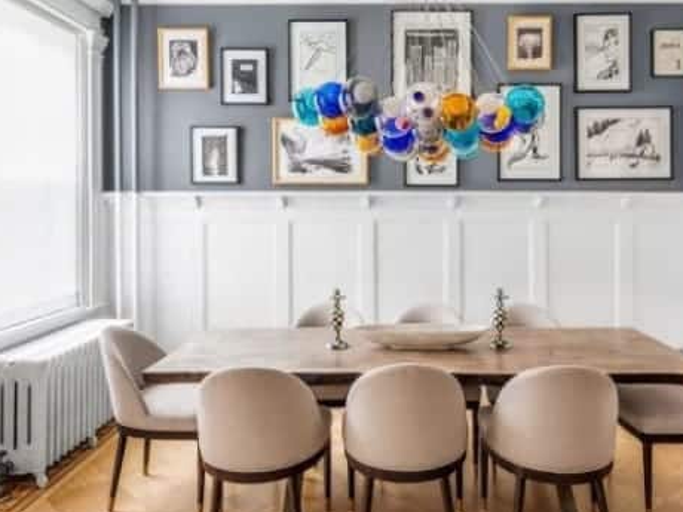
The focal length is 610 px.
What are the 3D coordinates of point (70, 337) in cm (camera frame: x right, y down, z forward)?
(-165, 49, 375)

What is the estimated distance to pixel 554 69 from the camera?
4.53 m

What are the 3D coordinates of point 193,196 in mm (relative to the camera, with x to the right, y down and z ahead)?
(-1112, -452, 4585)

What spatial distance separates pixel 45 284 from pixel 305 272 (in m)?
1.77

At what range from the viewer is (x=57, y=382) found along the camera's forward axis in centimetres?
339

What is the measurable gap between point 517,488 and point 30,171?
3.28m

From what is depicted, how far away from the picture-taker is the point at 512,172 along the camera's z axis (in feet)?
15.1

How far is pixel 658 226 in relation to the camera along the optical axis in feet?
15.0

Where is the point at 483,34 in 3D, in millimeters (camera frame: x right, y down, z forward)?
(1074, -1677, 4525)

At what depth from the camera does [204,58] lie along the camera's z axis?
4.52 metres

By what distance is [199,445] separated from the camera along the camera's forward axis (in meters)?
2.55

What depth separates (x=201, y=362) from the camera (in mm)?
2776

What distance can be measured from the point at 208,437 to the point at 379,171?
8.71ft

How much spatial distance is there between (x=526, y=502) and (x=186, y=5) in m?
4.02

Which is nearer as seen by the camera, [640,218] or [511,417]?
[511,417]

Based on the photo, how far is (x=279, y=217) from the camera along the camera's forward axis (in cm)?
461

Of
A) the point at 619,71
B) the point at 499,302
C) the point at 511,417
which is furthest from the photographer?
the point at 619,71

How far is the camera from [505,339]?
3223mm

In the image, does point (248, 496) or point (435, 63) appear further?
point (435, 63)

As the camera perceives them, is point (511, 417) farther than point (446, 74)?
No

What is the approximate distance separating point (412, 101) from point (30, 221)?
255 cm

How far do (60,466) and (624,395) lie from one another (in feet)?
10.1

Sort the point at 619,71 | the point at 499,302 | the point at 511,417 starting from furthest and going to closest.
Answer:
the point at 619,71, the point at 499,302, the point at 511,417
